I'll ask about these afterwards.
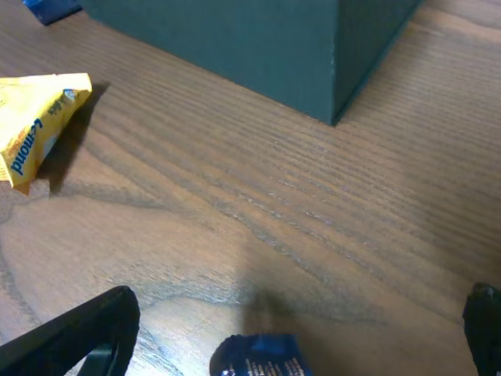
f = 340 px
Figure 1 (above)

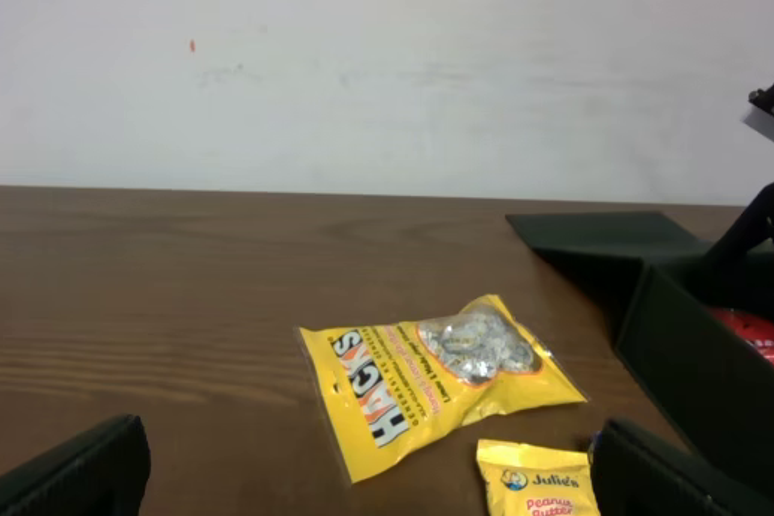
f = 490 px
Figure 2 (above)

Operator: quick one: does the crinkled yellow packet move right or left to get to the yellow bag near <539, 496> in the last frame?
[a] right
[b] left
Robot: [a]
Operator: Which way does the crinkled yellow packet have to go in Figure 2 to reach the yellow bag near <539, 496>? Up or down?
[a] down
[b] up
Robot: [a]
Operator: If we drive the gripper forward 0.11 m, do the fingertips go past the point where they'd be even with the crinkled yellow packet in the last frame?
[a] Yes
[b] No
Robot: [b]
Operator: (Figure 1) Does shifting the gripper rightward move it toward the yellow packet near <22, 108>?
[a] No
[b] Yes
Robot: [a]
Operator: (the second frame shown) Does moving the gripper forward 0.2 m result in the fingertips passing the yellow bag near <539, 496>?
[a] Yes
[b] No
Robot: [a]
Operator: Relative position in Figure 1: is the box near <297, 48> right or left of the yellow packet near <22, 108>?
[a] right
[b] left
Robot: [a]
